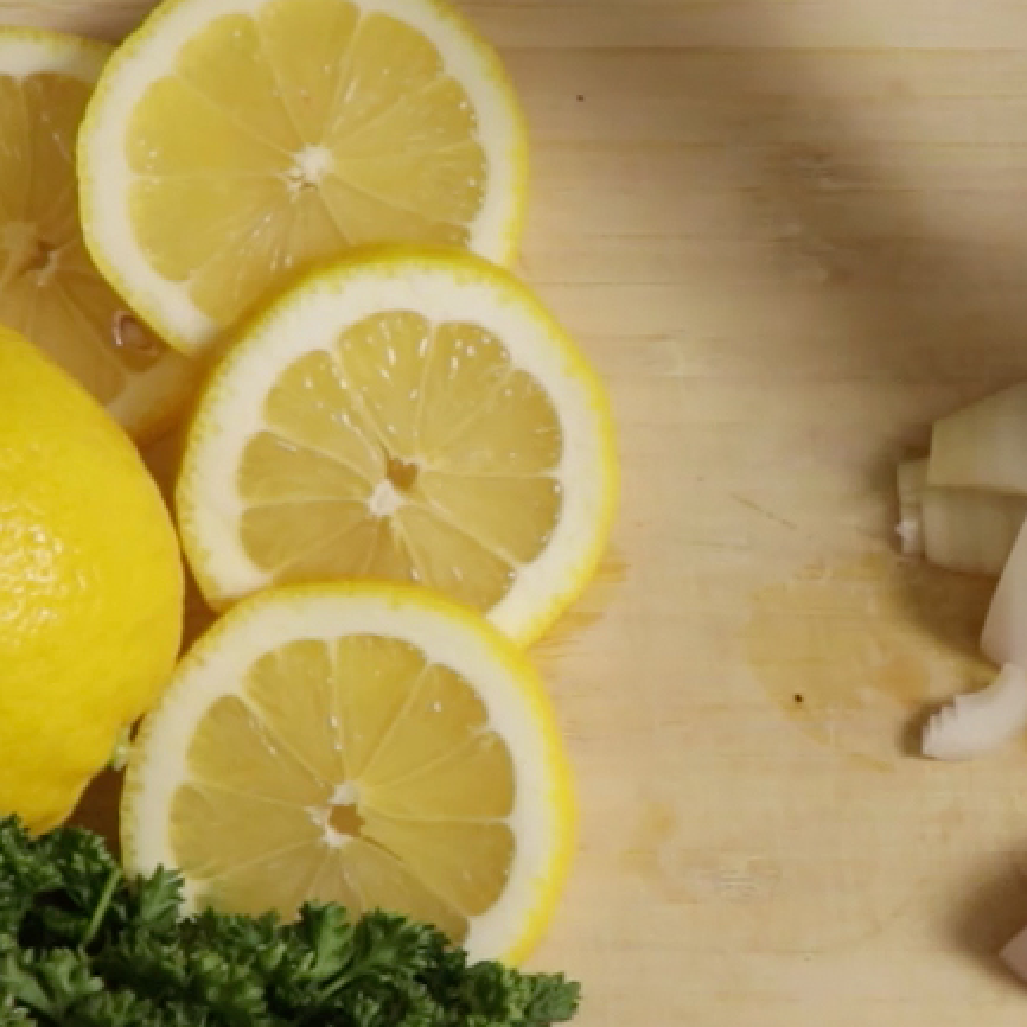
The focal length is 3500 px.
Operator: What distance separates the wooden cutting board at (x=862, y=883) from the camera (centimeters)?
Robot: approximately 48.3 cm
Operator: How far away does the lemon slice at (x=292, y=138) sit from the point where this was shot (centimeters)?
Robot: approximately 47.9 cm
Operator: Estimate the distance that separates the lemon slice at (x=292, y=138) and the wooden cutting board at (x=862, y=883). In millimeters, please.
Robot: approximately 129 mm
